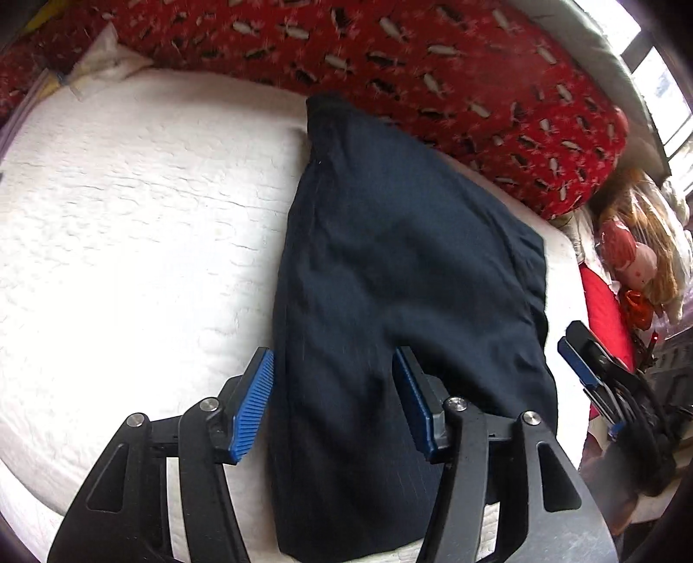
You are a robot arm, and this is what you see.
In this image, the depth of pixel [179, 203] is roughly 188 mm.
Pixel [489, 364] lies at roughly 146 mm from the camera.
As for pixel [477, 433] and pixel [233, 345], the farther away is pixel [233, 345].
Between pixel [387, 286] and pixel [176, 104], the nearer to the camera turns out to be pixel [387, 286].
The direct distance between pixel [233, 345] and pixel [179, 203] works out to 127 mm.
The distance of pixel [493, 317] from pixel [387, 286] is about 80 mm.
